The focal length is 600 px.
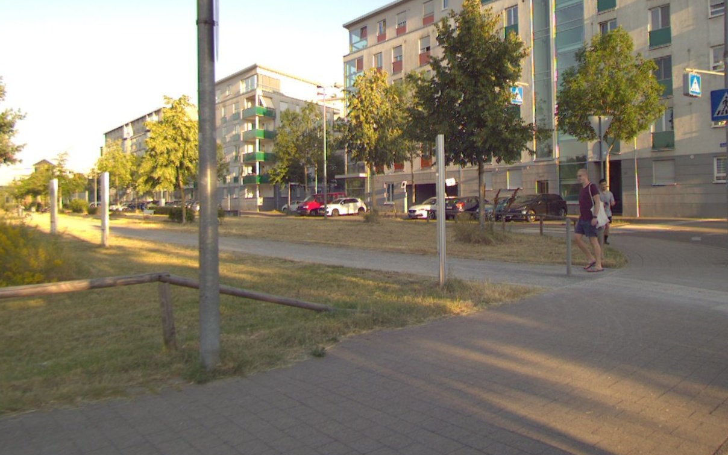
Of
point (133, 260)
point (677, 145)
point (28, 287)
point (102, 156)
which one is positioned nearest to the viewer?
point (28, 287)

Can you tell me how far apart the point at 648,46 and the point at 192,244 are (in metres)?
28.7

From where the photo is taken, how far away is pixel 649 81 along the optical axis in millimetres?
27753

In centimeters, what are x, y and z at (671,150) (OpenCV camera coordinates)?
(1707, -411, 3299)

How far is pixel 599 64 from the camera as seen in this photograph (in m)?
30.5

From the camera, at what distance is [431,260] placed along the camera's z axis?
40.7ft

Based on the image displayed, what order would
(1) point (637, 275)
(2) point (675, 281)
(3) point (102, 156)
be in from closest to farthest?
(2) point (675, 281) < (1) point (637, 275) < (3) point (102, 156)

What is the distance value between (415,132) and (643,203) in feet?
76.2

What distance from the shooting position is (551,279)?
30.5 feet

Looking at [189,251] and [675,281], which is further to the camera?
[189,251]

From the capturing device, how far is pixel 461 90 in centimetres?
1673

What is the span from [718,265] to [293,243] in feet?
36.0

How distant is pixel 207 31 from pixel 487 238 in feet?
41.1

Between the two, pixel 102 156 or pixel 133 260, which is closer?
pixel 133 260

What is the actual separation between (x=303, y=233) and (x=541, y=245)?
9.21 metres

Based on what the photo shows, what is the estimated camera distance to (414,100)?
55.8 feet

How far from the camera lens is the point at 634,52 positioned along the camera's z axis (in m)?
27.7

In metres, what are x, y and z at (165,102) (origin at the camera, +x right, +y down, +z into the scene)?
(-10.18, -6.16, 30.30)

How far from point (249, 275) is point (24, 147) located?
17.6 metres

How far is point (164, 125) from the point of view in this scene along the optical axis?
30.6 meters

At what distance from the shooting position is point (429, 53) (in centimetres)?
1656

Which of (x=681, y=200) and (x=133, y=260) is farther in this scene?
(x=681, y=200)

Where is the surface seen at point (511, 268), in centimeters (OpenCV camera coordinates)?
(267, 70, 1091)
